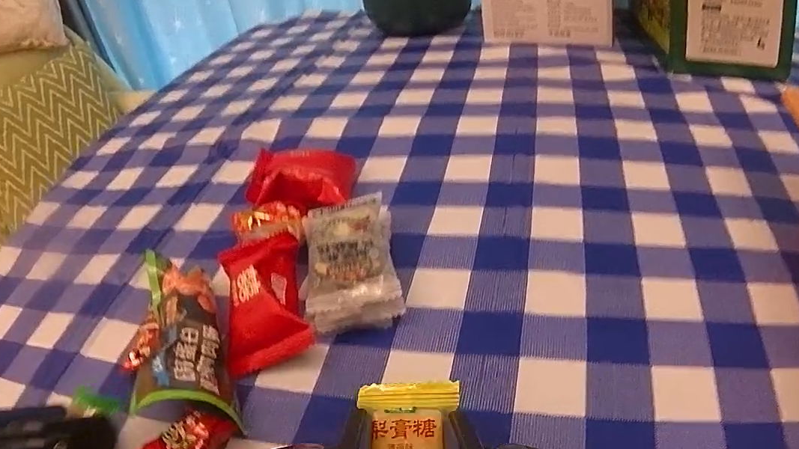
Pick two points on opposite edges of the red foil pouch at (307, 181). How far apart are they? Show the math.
Physical span ≈ 6.4 cm
Opposite edges: (250, 178), (353, 184)
Span in the image = sqrt((353 - 250)^2 + (184 - 178)^2) = 103 px
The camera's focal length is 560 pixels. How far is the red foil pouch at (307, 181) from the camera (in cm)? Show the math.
Distance = focal length * physical span / span in the image = 560 * 6.4 / 103 = 34.8 cm
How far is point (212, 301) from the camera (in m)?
0.26
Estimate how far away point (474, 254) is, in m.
0.29
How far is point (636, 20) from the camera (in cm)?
51.1
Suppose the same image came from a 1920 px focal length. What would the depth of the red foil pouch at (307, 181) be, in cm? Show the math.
Distance = focal length * physical span / span in the image = 1920 * 6.4 / 103 = 119.3 cm
